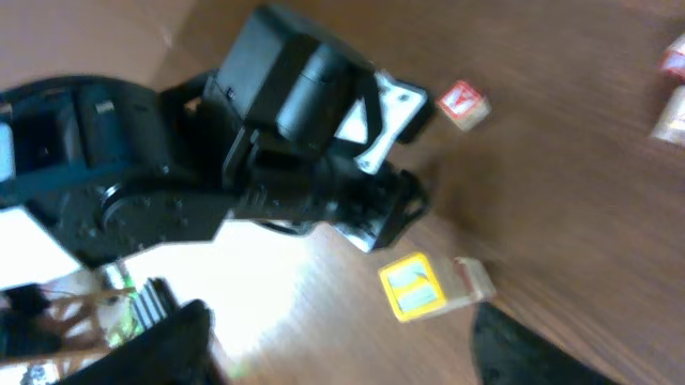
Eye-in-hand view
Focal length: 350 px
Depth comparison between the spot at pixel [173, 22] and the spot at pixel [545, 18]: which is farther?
the spot at pixel [173, 22]
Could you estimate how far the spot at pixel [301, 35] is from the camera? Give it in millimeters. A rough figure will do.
154 mm
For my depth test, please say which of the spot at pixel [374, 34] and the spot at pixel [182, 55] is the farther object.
the spot at pixel [182, 55]
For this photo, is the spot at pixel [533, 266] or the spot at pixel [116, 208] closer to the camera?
the spot at pixel [116, 208]
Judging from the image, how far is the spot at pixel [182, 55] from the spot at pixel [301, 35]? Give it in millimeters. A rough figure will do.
627 mm
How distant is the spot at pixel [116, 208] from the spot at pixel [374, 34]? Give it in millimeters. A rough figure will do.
382 mm
